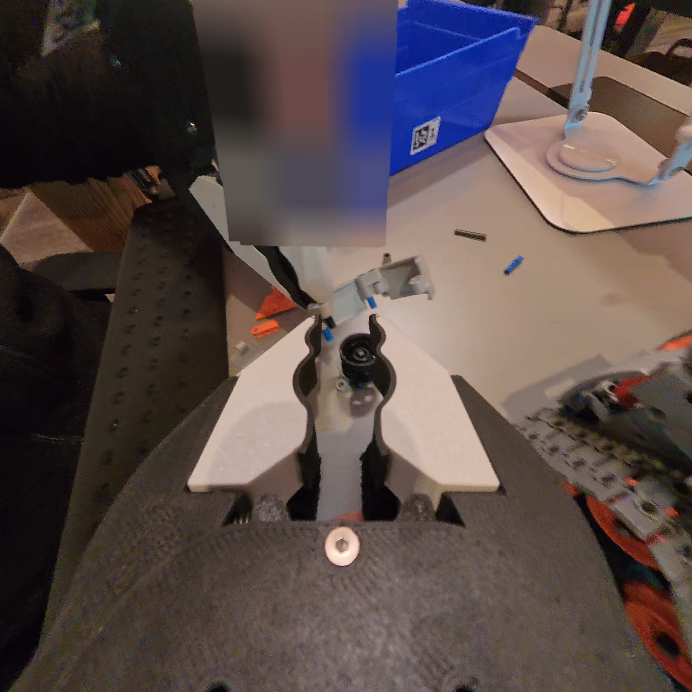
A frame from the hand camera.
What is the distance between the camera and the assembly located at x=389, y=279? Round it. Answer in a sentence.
Measured from the camera, the assembly located at x=389, y=279 is 18 cm away.
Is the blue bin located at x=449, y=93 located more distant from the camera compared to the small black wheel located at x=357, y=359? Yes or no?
Yes
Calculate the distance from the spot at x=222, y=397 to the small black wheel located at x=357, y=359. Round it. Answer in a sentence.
Measured point to point, the spot at x=222, y=397 and the small black wheel located at x=357, y=359 are 13 cm apart.
